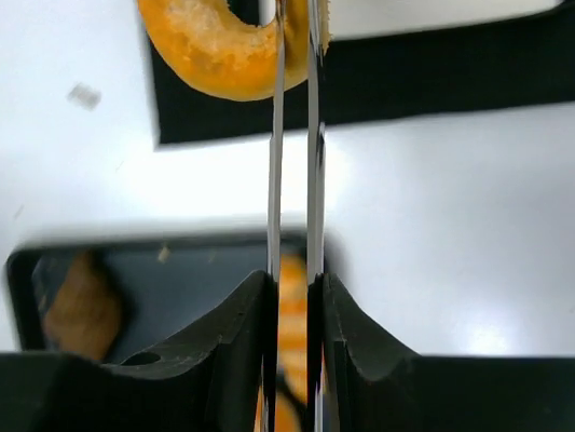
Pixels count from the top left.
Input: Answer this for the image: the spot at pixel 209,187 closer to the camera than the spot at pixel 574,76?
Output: no
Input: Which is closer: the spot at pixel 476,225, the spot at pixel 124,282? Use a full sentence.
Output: Looking at the spot at pixel 476,225 and the spot at pixel 124,282, the camera sits closer to the spot at pixel 476,225.
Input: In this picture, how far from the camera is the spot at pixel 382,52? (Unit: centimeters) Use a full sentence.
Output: Measured from the camera, the spot at pixel 382,52 is 32.1cm away.
